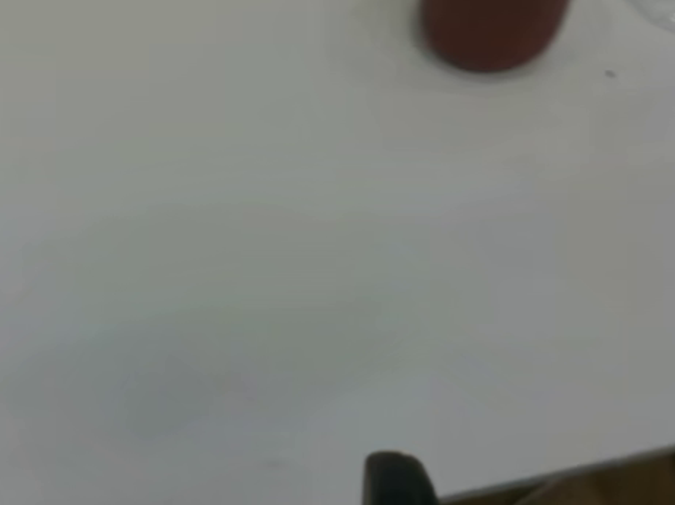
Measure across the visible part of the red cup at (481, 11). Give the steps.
Real size: about 8.7 cm
Edges: (420, 11), (566, 11)
Size in the image = 566 - 420 = 146 px
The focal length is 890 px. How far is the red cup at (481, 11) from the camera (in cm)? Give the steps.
Distance = focal length * real size / size in the image = 890 * 8.7 / 146 = 53.0 cm
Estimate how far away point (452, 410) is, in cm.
47.8
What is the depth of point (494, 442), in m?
0.471
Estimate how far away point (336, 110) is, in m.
0.561
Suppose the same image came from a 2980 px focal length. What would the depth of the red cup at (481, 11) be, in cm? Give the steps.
Distance = focal length * real size / size in the image = 2980 * 8.7 / 146 = 177.6 cm
